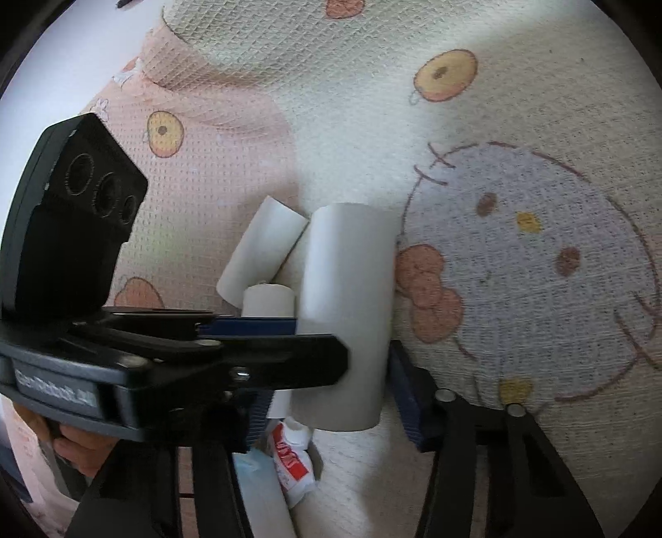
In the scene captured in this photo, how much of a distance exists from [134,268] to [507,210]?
0.960ft

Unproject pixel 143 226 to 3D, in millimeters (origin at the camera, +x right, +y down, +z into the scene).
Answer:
(-195, -52, 205)

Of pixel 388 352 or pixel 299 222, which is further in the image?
pixel 299 222

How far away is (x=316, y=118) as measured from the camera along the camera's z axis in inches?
7.18

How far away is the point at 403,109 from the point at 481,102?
0.186ft

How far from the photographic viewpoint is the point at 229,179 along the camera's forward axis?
0.718 ft

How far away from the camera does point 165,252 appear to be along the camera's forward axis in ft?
0.696

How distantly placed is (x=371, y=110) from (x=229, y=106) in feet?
0.409

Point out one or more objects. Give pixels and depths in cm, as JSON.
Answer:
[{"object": "cartoon-print tablecloth", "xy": [517, 257], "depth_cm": 6.9}]

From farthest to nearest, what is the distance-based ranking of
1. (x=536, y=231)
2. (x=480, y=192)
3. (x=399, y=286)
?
(x=399, y=286)
(x=480, y=192)
(x=536, y=231)

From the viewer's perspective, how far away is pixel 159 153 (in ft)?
0.619

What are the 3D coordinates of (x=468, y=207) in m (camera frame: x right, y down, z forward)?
(0.054, -0.028, 0.089)

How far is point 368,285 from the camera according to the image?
105 mm

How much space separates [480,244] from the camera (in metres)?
0.082

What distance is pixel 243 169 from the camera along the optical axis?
0.218 meters

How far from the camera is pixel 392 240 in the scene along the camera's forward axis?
4.48 inches

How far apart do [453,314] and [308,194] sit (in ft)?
0.501

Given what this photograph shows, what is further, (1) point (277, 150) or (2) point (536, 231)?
(1) point (277, 150)
